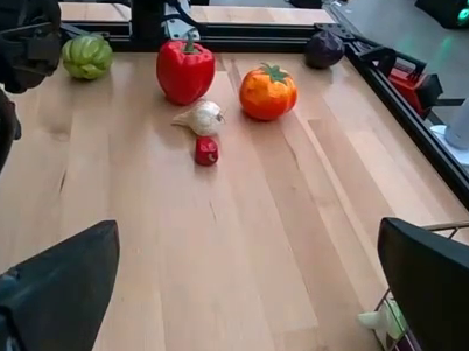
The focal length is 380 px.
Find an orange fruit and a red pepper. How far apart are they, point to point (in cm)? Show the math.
Orange fruit: at (267, 92), depth ≈ 51.5 cm
Red pepper: at (184, 70), depth ≈ 50.6 cm
Difference across the image ≈ 11.4 cm
Depth difference = 51.5 - 50.6 = 0.9 cm
Distance = sqrt(difference across the image^2 + depth difference^2) = sqrt(11.4^2 + 0.9^2) = 11.4 cm
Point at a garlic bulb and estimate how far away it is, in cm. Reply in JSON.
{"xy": [202, 114], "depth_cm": 48.9}
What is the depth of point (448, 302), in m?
0.079
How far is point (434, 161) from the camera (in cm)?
52.0
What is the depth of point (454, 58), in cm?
275.8
